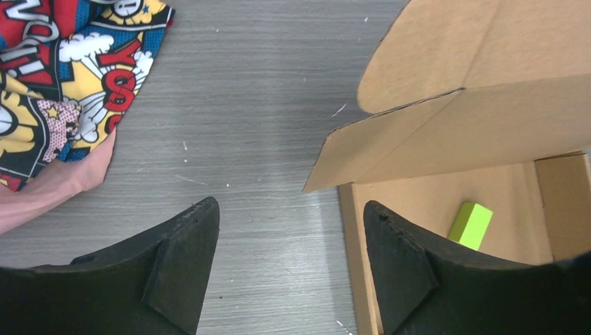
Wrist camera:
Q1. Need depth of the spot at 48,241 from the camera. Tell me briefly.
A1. Its depth is about 32.8 centimeters.

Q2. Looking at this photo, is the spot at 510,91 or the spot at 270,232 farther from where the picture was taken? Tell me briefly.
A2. That would be the spot at 270,232.

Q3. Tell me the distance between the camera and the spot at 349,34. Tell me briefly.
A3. 37.5 centimeters from the camera.

